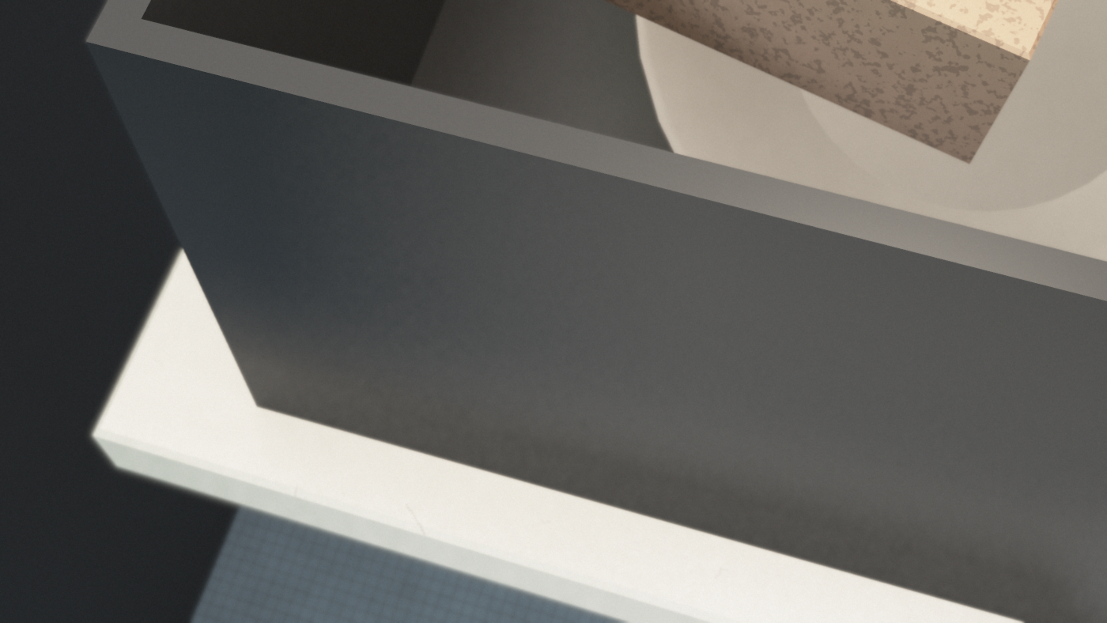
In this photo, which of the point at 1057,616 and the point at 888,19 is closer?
the point at 888,19

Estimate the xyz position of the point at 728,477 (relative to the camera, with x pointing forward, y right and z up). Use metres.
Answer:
(0.341, 0.043, -0.041)

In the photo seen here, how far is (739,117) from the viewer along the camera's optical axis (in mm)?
365

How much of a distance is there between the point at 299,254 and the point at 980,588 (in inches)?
7.67

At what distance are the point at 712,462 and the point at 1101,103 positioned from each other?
0.152 m

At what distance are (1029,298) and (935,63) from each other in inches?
2.65

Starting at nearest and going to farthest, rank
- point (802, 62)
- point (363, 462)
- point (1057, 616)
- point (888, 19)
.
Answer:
point (888, 19)
point (802, 62)
point (1057, 616)
point (363, 462)

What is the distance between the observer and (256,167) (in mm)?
268

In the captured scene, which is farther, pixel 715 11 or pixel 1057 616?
pixel 1057 616

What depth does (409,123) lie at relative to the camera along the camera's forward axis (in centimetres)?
23.8

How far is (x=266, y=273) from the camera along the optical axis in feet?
1.024

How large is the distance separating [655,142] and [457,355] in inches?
5.52

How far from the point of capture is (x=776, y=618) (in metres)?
0.373

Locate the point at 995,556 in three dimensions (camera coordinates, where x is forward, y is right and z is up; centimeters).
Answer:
(33.7, 10.7, -5.9)

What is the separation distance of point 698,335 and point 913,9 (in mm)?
76

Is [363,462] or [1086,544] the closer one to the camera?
[1086,544]

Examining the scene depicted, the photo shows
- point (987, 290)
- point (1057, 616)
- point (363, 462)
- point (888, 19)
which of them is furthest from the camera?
point (363, 462)

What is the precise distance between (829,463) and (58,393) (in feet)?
2.333

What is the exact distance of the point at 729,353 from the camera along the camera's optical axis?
281 mm

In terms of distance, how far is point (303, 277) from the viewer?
12.12 inches

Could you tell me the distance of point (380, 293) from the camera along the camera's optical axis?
0.997ft

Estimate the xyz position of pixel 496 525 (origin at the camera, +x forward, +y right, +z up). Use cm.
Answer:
(38.3, -1.6, -5.9)

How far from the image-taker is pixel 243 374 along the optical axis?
14.81 inches
